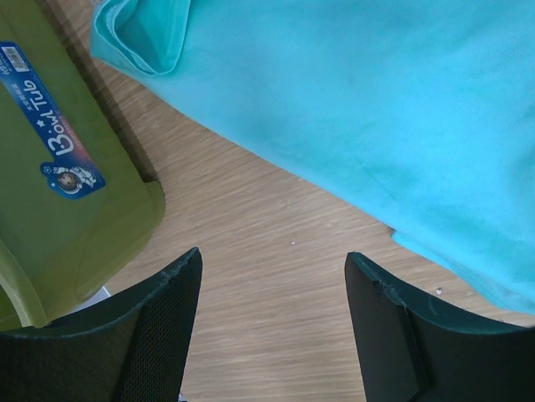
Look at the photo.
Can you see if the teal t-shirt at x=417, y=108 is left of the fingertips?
No
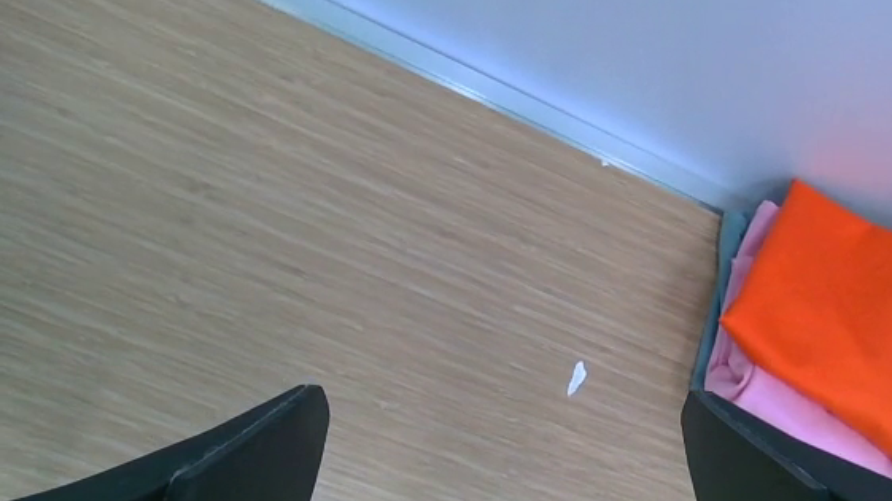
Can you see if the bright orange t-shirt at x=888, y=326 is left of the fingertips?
No
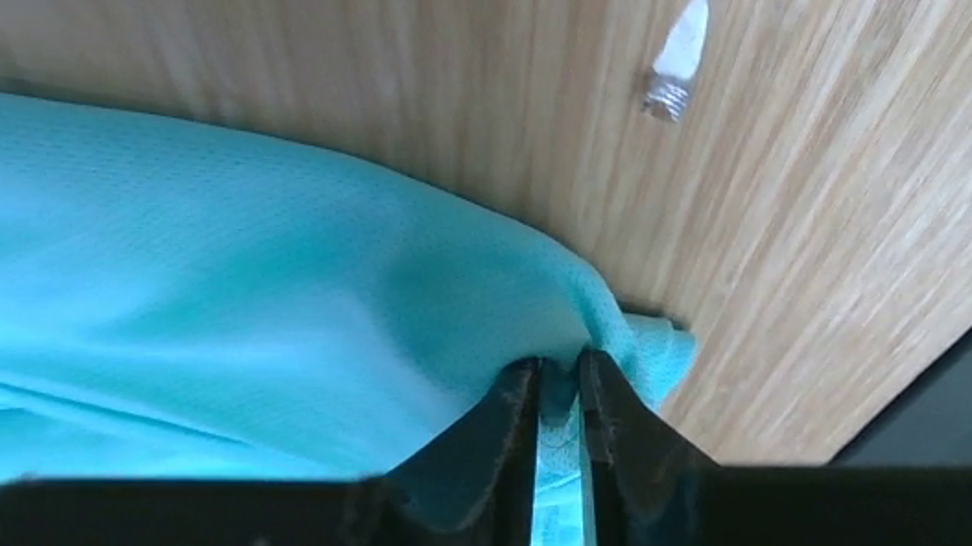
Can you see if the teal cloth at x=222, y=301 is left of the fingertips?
Yes
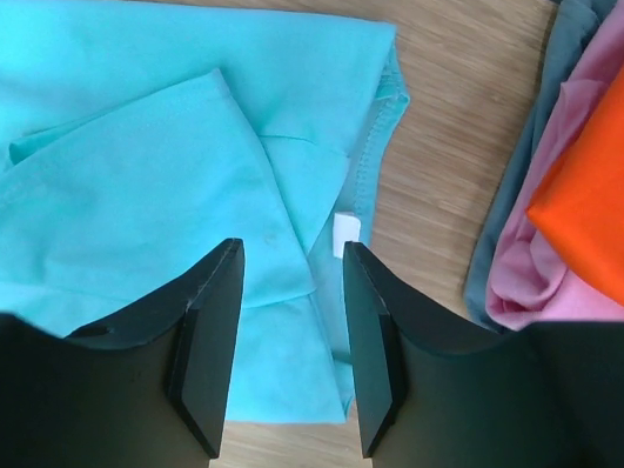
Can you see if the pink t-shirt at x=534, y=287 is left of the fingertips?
No
